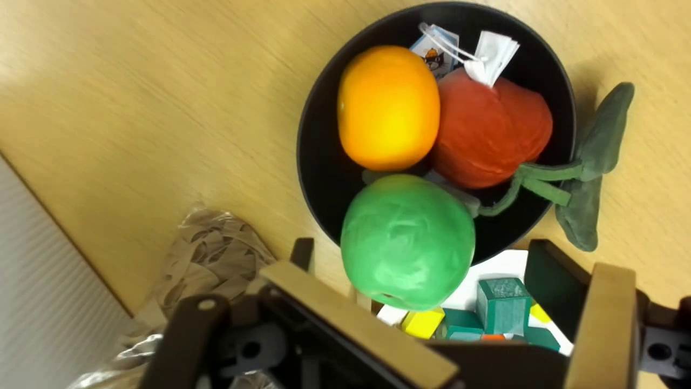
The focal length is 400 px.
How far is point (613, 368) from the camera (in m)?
0.077
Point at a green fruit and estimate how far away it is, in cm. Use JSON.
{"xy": [408, 243], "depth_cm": 19.9}
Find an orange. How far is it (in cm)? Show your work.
Pixel: (388, 108)
Edges: (388, 45), (388, 171)
Size in pixels = 171 - 45 = 126 px
Physical size: about 7.2 cm
Distance from the camera = focal length * physical size / size in pixels = 400 * 7.2 / 126 = 22.9 cm
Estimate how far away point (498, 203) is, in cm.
27.1
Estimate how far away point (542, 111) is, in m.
0.230
